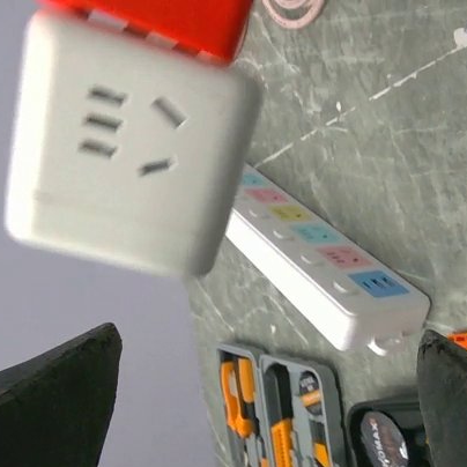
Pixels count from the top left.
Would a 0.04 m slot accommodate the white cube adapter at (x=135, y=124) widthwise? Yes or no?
No.
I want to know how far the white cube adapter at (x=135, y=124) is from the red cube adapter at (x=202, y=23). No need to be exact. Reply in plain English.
The estimated distance from the red cube adapter at (x=202, y=23) to the white cube adapter at (x=135, y=124) is 0.03 m.
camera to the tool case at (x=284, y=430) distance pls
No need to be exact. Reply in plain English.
Seen from the camera, the tool case at (x=284, y=430) lies at a depth of 0.54 m.
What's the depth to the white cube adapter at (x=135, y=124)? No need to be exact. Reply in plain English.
The photo places the white cube adapter at (x=135, y=124) at a depth of 0.12 m.
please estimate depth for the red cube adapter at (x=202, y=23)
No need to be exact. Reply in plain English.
Seen from the camera, the red cube adapter at (x=202, y=23) lies at a depth of 0.12 m.
